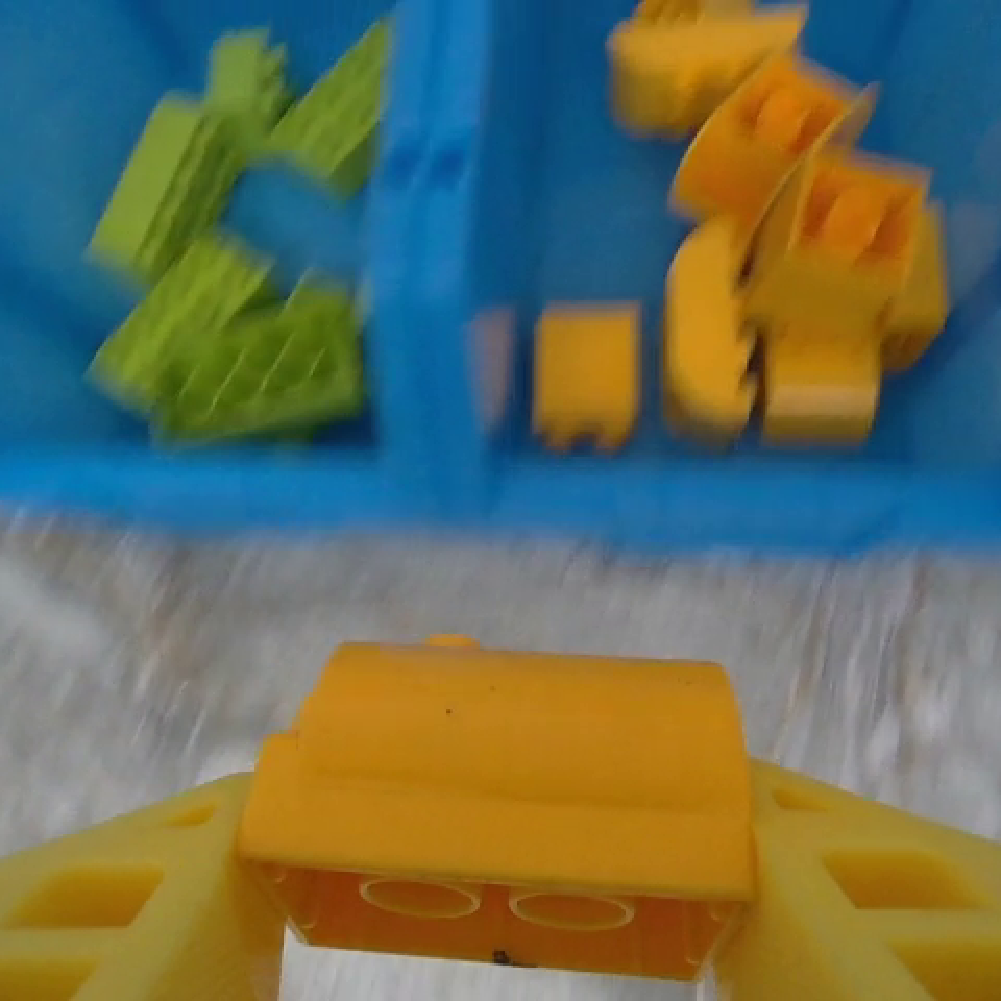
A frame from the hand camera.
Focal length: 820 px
Horizontal move in the image needed to bring the green lego at (184, 165) to the orange lego at (589, 345): right.
For the lime green brick at (217, 280) to get to the orange lego at (589, 345), it must be dragged across the image to the right.
In image terms, the vertical direction the orange lego at (589, 345) must move to reach the green lego at (184, 165) is up.
